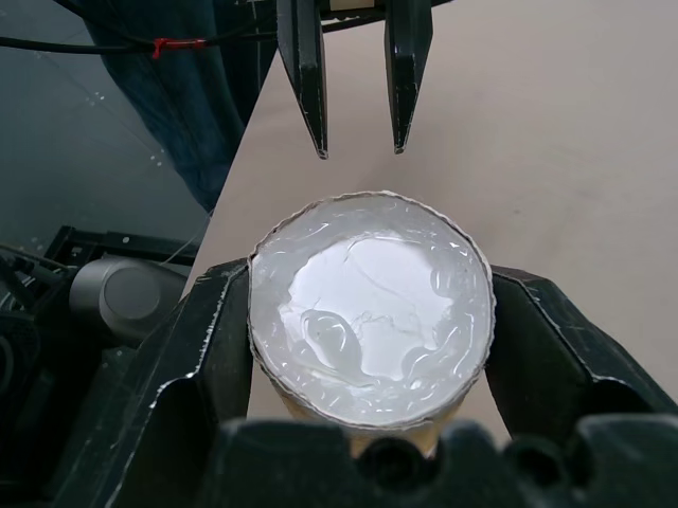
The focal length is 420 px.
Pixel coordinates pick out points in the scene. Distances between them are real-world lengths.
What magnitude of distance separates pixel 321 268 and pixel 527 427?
0.05 m

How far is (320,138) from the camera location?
0.14 m

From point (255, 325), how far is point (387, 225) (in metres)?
0.04

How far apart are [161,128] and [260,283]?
0.78 meters

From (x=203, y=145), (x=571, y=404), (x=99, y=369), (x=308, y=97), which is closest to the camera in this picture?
(x=571, y=404)

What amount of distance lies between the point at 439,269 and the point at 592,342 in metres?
0.04

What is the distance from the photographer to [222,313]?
7.3cm

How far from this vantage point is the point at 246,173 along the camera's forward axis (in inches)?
13.01

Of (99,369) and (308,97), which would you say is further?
(99,369)

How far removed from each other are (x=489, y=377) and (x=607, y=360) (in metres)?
0.04

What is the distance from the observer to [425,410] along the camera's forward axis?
0.258ft

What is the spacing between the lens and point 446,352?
0.278 ft

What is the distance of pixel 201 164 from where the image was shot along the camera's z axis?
33.17 inches

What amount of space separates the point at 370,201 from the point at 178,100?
716mm

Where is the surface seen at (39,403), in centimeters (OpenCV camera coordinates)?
(-22.9, 11.7, 32.4)

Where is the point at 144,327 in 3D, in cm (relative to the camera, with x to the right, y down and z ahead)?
(-17.9, 6.9, 39.4)

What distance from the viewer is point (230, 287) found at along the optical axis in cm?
8.4

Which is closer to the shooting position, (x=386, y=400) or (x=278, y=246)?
(x=386, y=400)

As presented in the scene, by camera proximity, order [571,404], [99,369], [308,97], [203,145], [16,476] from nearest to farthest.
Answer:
[571,404] < [308,97] < [16,476] < [99,369] < [203,145]

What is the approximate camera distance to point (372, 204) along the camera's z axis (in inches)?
4.09

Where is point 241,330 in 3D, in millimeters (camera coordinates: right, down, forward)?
(-19, 16, 86)

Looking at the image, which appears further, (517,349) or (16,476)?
(16,476)

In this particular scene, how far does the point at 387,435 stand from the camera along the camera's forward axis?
2.99 inches
